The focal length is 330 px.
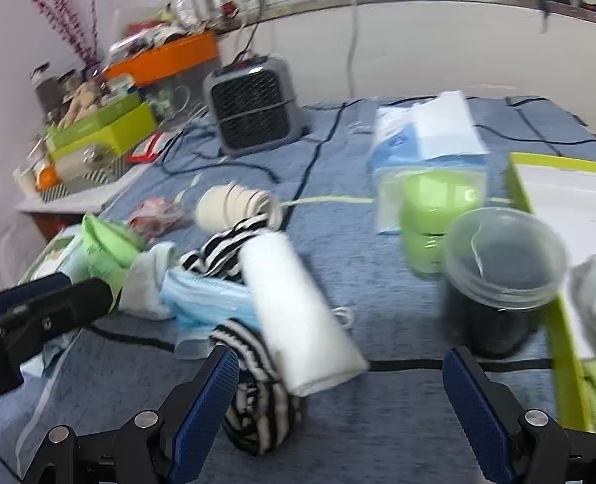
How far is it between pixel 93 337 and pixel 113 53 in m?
0.750

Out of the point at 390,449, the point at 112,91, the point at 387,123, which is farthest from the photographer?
the point at 112,91

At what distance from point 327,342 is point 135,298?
15.0cm

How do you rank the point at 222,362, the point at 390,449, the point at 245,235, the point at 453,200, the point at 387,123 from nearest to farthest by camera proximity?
the point at 222,362 < the point at 390,449 < the point at 453,200 < the point at 245,235 < the point at 387,123

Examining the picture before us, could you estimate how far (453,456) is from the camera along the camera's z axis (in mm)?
120

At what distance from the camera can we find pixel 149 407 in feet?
0.586

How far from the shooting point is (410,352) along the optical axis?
17.3cm

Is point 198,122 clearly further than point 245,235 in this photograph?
Yes

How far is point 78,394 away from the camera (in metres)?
0.196

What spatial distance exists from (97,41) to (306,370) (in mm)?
1052

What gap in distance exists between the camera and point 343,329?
0.195 metres

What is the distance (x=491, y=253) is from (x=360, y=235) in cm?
12.8

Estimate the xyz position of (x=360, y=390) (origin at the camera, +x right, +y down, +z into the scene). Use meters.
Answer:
(0.032, 0.079, 0.162)

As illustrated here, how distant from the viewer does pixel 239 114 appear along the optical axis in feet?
1.348

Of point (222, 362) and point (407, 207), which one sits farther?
point (407, 207)

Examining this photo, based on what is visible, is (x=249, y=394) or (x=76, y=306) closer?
(x=76, y=306)

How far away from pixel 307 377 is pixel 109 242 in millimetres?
225

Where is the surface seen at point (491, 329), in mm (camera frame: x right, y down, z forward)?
(98, 44, 144)

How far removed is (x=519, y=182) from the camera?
0.225 meters

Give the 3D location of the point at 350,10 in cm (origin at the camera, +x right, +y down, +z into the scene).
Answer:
(9.4, -49.8, 58.1)

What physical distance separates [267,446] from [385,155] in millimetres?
201

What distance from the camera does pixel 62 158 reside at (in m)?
0.579

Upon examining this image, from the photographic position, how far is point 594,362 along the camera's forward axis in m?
0.105
